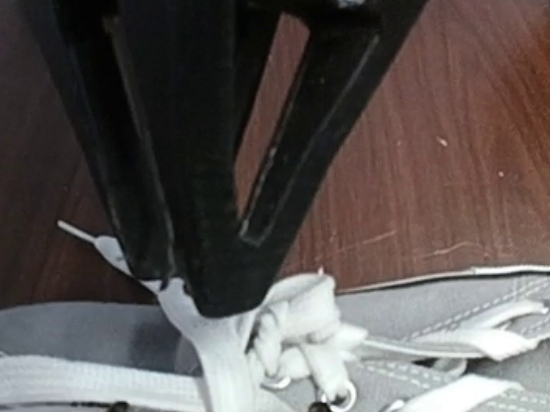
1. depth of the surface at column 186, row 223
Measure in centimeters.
Around 8.7 cm.
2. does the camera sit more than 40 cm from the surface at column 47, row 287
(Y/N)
N.
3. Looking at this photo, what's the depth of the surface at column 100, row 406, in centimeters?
Around 9.4 cm.
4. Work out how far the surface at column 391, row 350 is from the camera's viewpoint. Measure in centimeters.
Around 12.5 cm.
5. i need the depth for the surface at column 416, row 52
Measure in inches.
Around 11.0 in.
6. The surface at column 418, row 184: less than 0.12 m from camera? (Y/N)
N.
